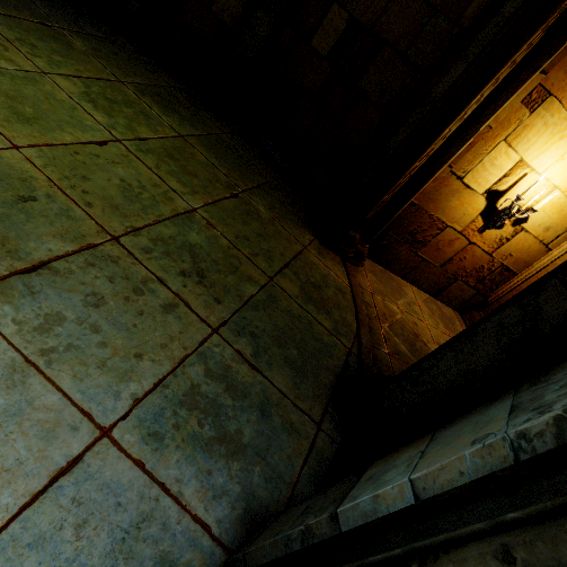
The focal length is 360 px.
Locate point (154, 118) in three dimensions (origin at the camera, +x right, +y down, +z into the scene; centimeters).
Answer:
(-169, -216, 472)

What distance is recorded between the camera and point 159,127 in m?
4.62

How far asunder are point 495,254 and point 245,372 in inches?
197

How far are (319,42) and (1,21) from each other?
424 centimetres

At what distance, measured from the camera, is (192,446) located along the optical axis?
2.17m

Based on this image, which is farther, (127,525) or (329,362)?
(329,362)

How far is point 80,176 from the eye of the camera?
3.17 metres

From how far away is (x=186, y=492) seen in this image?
199 cm

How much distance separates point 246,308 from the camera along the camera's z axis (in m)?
3.29

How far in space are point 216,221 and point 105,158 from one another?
4.08ft

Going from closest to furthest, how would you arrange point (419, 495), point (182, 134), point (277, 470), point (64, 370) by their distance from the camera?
point (419, 495)
point (64, 370)
point (277, 470)
point (182, 134)

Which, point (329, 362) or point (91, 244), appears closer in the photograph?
point (91, 244)

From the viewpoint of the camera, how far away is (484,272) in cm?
616

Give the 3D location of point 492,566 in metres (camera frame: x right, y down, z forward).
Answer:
(0.52, 0.70, 0.90)

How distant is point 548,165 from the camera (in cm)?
496

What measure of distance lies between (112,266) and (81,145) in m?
1.56

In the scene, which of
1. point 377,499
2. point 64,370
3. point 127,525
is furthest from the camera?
point 64,370

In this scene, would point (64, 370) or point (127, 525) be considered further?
point (64, 370)

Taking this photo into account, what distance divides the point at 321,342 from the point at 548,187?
4.18 meters

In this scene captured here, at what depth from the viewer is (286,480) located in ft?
7.84

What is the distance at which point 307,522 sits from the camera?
149 cm

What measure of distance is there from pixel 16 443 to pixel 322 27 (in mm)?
6496

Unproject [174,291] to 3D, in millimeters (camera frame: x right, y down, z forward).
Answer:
(-890, 66, 2916)
